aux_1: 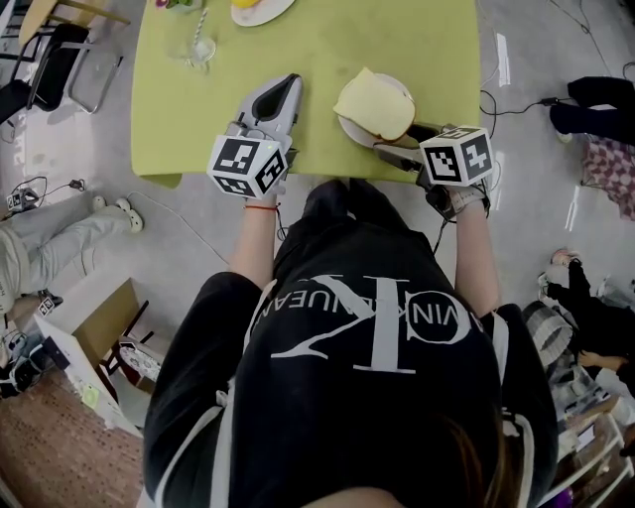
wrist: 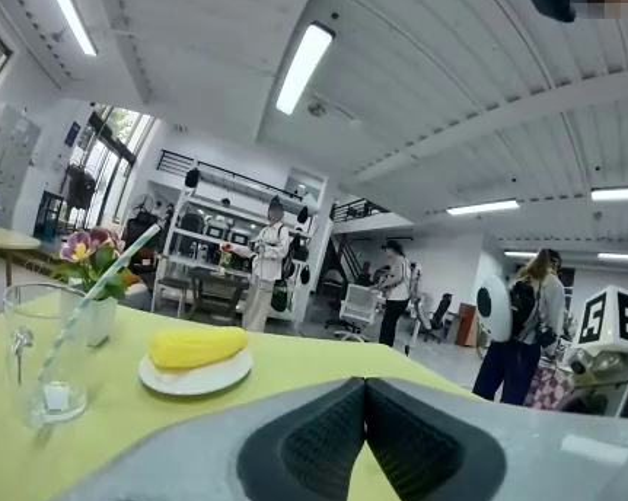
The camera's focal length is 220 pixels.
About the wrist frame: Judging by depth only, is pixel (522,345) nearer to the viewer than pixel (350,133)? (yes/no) Yes
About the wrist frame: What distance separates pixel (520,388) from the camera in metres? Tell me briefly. Somewhere near 0.83 metres.
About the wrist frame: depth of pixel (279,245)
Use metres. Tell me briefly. The camera is 2.30 metres from pixel (279,245).
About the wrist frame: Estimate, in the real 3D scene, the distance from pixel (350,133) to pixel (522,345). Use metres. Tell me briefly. I get 3.14 metres.
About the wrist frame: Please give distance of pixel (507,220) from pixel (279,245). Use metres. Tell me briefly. Around 4.49 metres, point to point.
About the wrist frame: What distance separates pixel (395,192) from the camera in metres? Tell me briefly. I'd say 4.28 metres.
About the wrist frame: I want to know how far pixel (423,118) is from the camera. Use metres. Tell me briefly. Approximately 2.17 metres.
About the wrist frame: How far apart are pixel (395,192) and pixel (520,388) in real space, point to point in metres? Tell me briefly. About 4.05 metres, straight-line.
